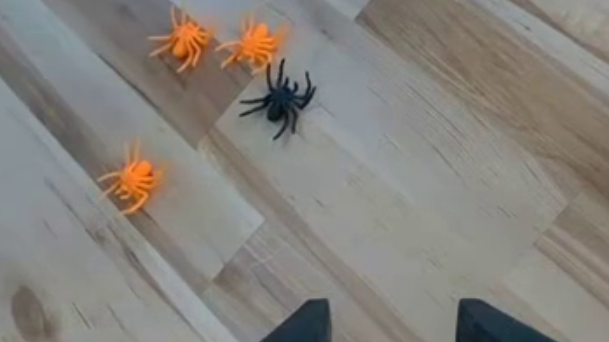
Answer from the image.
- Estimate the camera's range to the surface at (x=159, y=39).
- 0.28 m
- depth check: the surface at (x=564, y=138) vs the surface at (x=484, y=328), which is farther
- the surface at (x=564, y=138)
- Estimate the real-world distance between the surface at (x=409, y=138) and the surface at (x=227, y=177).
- 0.08 m
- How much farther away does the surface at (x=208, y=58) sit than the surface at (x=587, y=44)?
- 0.06 m
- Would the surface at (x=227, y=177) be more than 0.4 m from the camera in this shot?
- no
